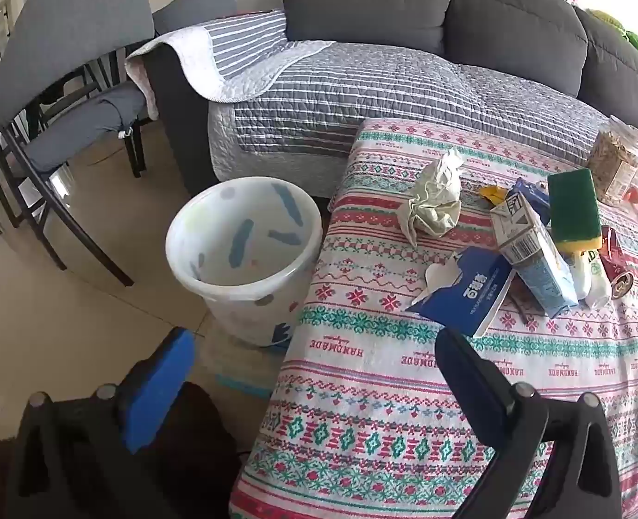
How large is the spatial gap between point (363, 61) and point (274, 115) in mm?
256

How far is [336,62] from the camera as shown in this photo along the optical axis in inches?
20.71

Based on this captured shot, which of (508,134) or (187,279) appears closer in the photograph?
(187,279)

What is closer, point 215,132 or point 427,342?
point 427,342

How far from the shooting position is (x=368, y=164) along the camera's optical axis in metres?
0.362

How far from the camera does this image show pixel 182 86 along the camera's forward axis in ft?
1.647

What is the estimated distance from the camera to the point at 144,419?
0.062 metres

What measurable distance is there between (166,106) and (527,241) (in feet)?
2.502

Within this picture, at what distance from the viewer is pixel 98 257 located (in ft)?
1.824

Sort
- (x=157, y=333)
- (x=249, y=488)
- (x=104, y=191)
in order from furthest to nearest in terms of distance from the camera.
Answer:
1. (x=104, y=191)
2. (x=157, y=333)
3. (x=249, y=488)

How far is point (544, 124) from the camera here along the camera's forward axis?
0.386 meters

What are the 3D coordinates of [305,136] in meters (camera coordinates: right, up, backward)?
(-0.026, 0.246, -0.533)

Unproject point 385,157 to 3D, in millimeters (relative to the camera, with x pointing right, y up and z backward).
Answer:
(93, 140, -370)

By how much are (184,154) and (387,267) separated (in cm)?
67.6

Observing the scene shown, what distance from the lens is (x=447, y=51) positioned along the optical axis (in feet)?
2.255

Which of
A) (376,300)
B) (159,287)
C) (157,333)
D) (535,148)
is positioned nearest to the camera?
(376,300)

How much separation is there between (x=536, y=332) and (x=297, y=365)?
0.217 m

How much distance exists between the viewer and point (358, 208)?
30.9 centimetres

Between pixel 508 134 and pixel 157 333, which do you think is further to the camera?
pixel 157 333

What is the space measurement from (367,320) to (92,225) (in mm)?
1093

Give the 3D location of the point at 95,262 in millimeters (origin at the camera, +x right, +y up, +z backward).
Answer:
(-713, -18, -704)

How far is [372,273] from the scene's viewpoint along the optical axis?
0.826 ft

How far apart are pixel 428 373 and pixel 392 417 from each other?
4.4cm
